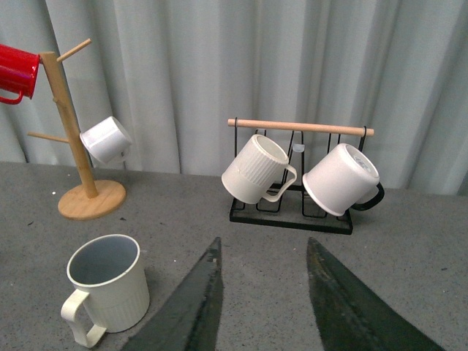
You're trying to reach the cup near (104, 270). Move left or right?
1: right 2: left

2

how far forward must the claw go to be level with the cup near (104, 270)
1: 0.136 m 2: 0.092 m 3: 0.200 m

3

